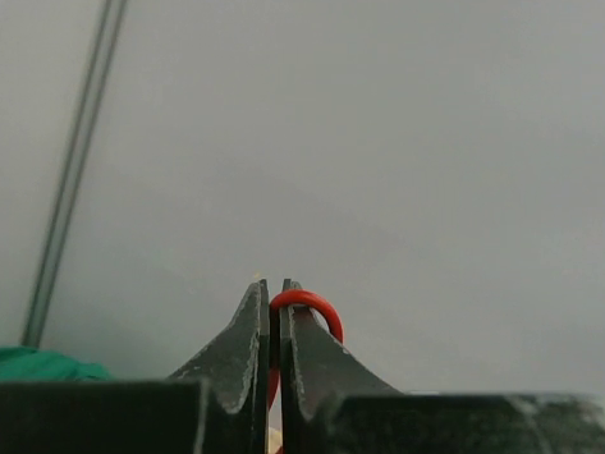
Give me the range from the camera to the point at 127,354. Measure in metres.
0.884 m
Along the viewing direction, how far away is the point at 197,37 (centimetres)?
73.1 cm
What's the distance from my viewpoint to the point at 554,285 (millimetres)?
656 mm
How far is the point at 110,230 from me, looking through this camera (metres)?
0.843 m
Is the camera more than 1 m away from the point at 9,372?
no
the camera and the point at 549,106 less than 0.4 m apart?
no
